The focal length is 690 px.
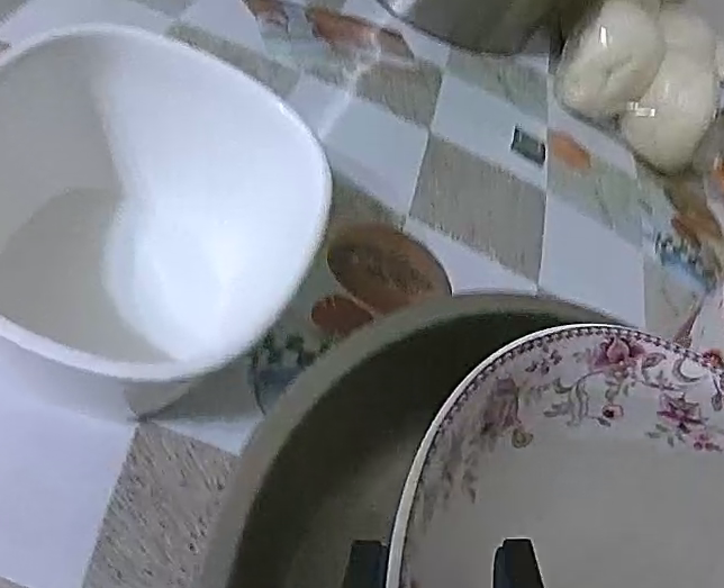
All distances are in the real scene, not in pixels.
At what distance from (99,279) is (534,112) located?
0.267m

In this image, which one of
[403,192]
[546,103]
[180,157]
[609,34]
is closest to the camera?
[180,157]

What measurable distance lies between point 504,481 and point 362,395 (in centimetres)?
4.5

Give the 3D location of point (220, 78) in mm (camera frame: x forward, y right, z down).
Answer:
(205, -44, -67)

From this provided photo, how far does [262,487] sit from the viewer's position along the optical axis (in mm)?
144

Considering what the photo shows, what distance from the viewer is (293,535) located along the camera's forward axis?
15.4 centimetres

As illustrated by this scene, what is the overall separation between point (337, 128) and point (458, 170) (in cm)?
6.1

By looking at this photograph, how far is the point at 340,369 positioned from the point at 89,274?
0.103 metres

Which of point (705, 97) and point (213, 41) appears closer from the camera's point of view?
point (213, 41)

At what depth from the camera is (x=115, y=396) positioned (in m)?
0.193

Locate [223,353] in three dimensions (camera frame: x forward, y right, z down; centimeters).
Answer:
(15.5, -3.2, 1.3)

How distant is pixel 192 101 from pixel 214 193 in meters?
0.033

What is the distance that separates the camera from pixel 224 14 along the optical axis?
31.9 cm

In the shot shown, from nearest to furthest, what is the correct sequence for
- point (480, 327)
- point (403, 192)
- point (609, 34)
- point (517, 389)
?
point (517, 389)
point (480, 327)
point (403, 192)
point (609, 34)

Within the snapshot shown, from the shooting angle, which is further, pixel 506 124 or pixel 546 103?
pixel 546 103

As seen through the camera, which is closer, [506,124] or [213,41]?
[213,41]

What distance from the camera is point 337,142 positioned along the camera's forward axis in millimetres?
300

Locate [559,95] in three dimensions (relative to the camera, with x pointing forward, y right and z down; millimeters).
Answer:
(400, 117, -125)

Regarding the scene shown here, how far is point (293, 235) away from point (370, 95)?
0.534 ft

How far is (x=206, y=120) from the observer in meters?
0.213

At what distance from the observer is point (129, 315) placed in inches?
8.59

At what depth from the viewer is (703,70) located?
1.208 feet

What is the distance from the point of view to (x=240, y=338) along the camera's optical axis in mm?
158
